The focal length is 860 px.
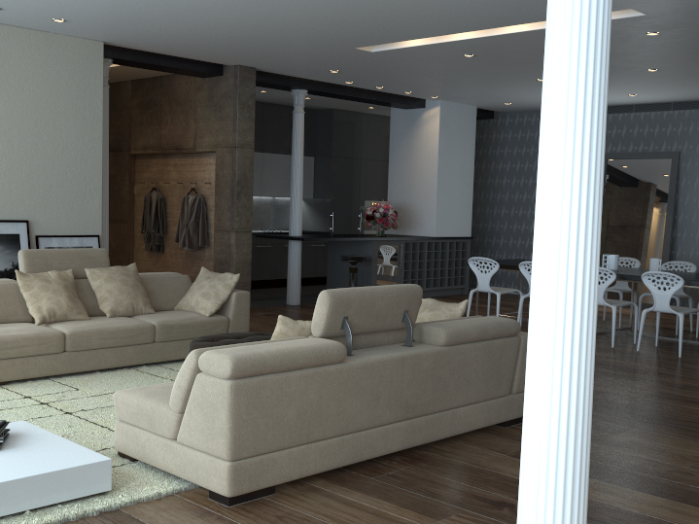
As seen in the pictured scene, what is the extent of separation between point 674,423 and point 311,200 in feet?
32.3

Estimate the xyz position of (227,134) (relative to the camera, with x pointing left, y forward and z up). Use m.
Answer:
(1.47, 10.39, 1.53)

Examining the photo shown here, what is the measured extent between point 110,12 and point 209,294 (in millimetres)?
2603

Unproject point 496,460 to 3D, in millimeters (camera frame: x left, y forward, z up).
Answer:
(-819, 4807, -1107)

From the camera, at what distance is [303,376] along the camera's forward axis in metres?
4.18

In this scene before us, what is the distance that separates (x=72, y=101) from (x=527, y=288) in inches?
321

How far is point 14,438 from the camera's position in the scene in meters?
4.24

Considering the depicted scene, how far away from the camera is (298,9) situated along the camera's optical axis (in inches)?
283

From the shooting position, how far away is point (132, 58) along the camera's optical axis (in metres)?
9.52

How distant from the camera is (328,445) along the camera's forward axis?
4.33 m

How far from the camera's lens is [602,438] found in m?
5.34

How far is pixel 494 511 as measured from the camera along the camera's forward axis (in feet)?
13.1

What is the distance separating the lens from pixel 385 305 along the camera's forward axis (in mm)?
4834

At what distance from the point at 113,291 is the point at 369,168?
864 cm

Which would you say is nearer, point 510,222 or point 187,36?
point 187,36

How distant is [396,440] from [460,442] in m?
0.59

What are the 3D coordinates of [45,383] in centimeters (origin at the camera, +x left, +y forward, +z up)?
(223, 627, -89)

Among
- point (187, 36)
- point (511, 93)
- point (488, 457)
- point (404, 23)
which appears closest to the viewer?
point (488, 457)

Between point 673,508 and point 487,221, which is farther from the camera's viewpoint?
point 487,221

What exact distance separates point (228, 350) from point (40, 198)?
5291 mm

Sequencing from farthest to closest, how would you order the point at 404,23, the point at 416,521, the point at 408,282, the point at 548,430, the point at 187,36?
the point at 408,282, the point at 187,36, the point at 404,23, the point at 416,521, the point at 548,430

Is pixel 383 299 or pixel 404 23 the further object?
pixel 404 23

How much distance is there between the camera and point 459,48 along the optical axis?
8726 millimetres
